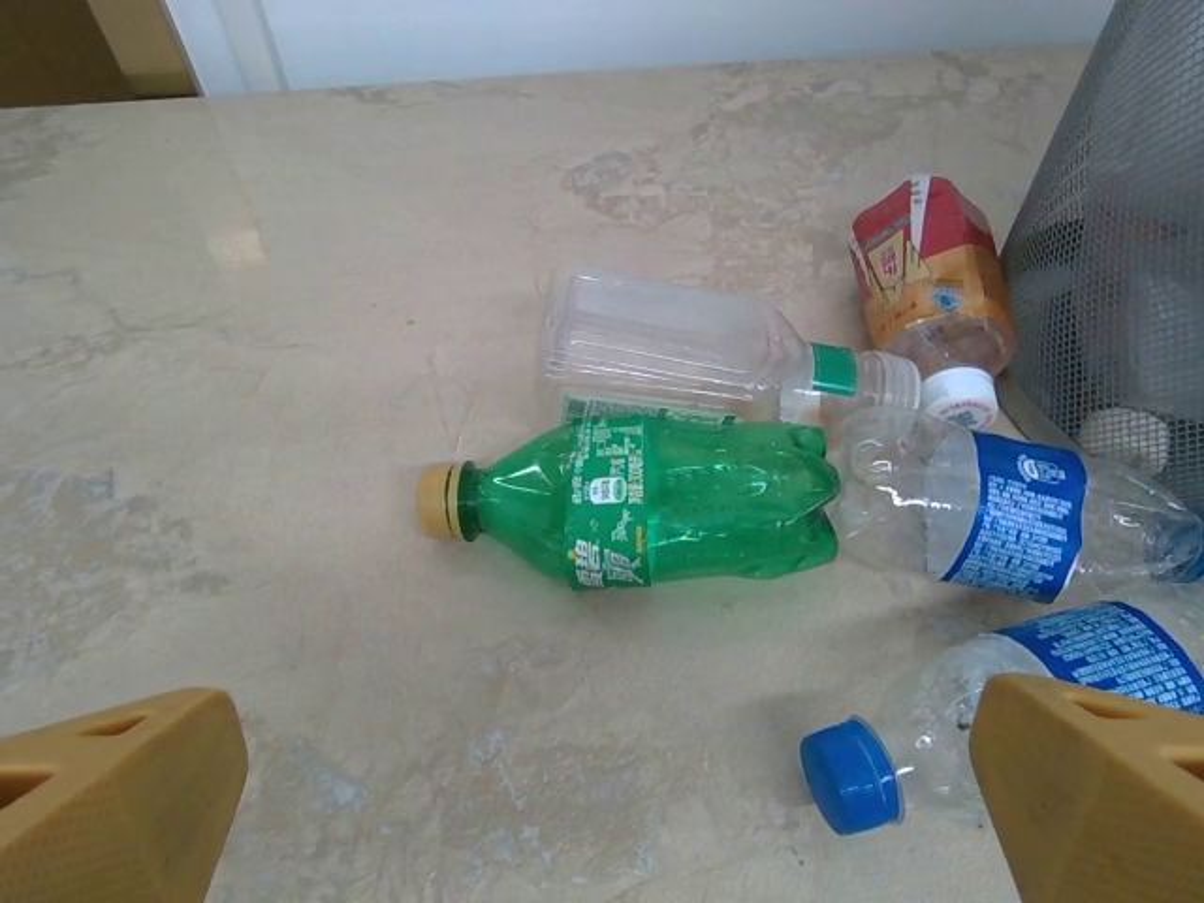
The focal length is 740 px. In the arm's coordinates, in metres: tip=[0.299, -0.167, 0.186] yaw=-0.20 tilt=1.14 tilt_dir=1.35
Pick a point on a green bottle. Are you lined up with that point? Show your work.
Green bottle: pixel (649, 499)
Going straight down, the gripper lands: below the image
Gap right in the image ≈ 0.023 m
Gap up in the image ≈ 0.123 m
Image right, in the arm's axes = (cos(yaw), sin(yaw)) = (cos(-0.20), sin(-0.20)) = (0.980, -0.199)
Image up, in the arm's axes = (-sin(yaw), cos(yaw)) = (0.199, 0.980)
Move = gap right · image right + gap up · image up = 0.023 · (0.980, -0.199) + 0.123 · (0.199, 0.980) = (0.047, 0.116) m
New position = tip + move = (0.299, -0.167) + (0.047, 0.116) = (0.346, -0.051) m
Length of the move = √(0.047² + 0.116²) = 0.125 m
Lined up (within 0.02 m)? 0.125 ≥ 0.02, so no
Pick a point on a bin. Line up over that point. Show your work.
Bin: pixel (1110, 207)
Going straight down, the gripper lands: below the image
Gap right in the image ≈ 0.197 m
Gap up in the image ≈ 0.212 m
Image right, in the arm's axes = (cos(yaw), sin(yaw)) = (cos(-0.20), sin(-0.20)) = (0.980, -0.199)
Image up, in the arm's axes = (-sin(yaw), cos(yaw)) = (0.199, 0.980)
Move = gap right · image right + gap up · image up = 0.197 · (0.980, -0.199) + 0.212 · (0.199, 0.980) = (0.235, 0.169) m
New position = tip + move = (0.299, -0.167) + (0.235, 0.169) = (0.534, 0.002) m
Length of the move = √(0.235² + 0.169²) = 0.289 m
Already lined up (within 0.02 m)? 0.289 ≥ 0.02, so no
